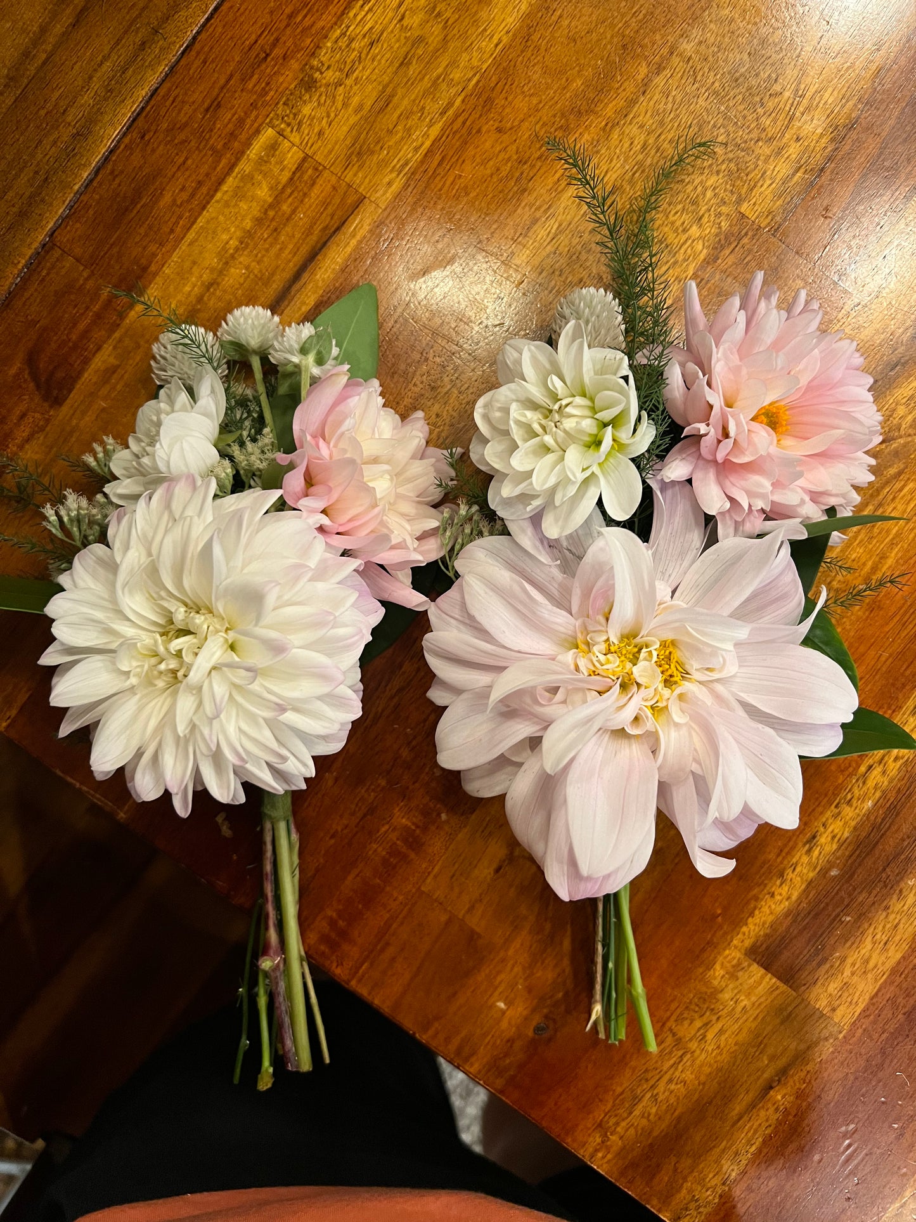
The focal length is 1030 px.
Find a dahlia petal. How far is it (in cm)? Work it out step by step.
Position in the image: (610, 799)
Edge pixels: (596, 875), (623, 731)
Size in the image = √((623 - 596)² + (875 - 731)²) = 147 px
True size ≈ 4.0 cm
Distance from the camera = focal length · true size / size in the image = 1030 · 4.0 / 147 = 28.0 cm
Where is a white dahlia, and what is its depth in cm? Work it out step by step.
Position in the image: (632, 693)
Edge pixels: (432, 693), (856, 697)
Size in the image = √((856 - 432)² + (697 - 693)²) = 424 px
True size ≈ 11.8 cm
Distance from the camera = focal length · true size / size in the image = 1030 · 11.8 / 424 = 28.7 cm
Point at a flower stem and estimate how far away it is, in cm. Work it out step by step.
Position in the image: (291, 921)
Edge pixels: (276, 794), (303, 1068)
Size in the image = √((303 - 276)² + (1068 - 794)²) = 275 px
True size ≈ 9.5 cm
Distance from the camera = focal length · true size / size in the image = 1030 · 9.5 / 275 = 35.6 cm
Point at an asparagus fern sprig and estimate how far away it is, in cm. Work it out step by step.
Position in the image: (636, 267)
Edge pixels: (582, 146), (661, 456)
Size in the image = √((661 - 582)² + (456 - 146)²) = 320 px
True size ≈ 10.4 cm
Distance from the camera = focal length · true size / size in the image = 1030 · 10.4 / 320 = 33.5 cm
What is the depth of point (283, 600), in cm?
26.2
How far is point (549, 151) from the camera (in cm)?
36.0
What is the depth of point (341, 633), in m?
0.265
